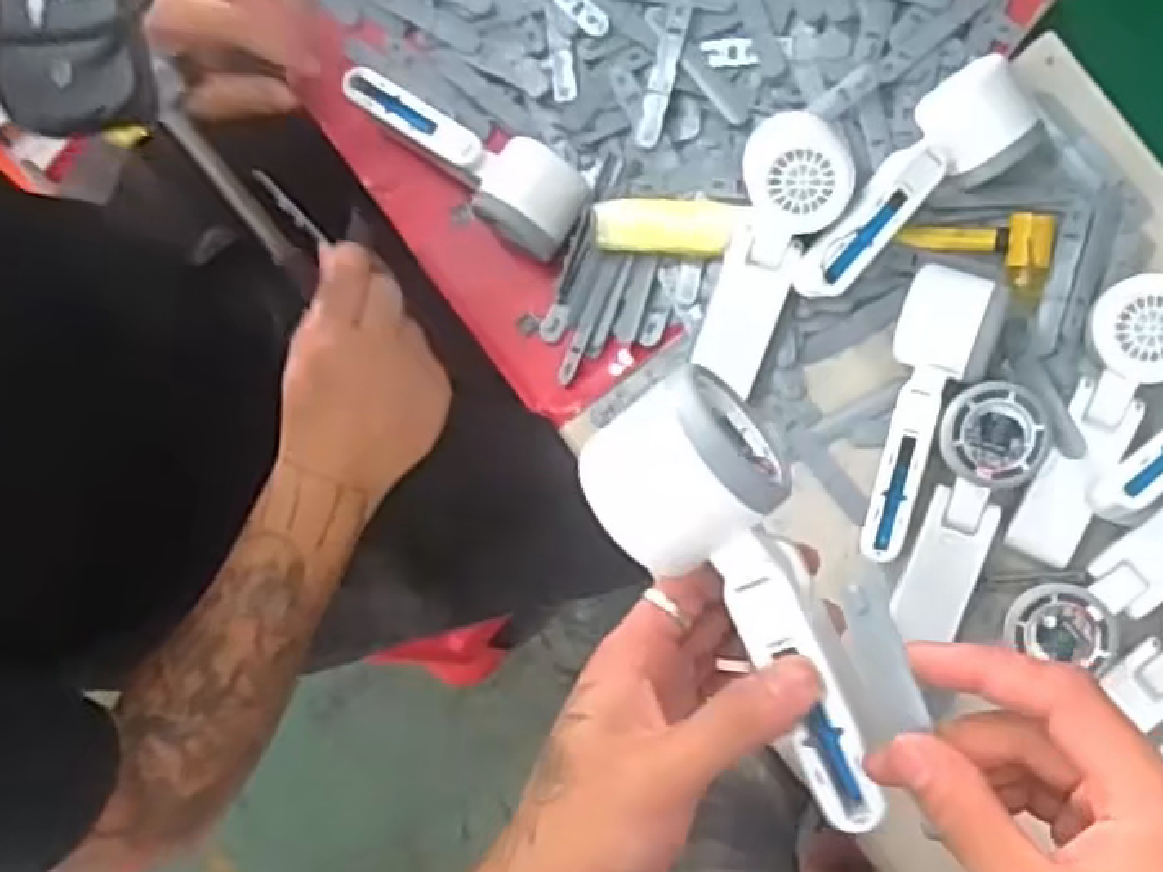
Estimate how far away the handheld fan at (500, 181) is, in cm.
69.1
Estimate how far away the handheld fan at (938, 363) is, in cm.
63.3
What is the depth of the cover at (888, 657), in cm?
36.8
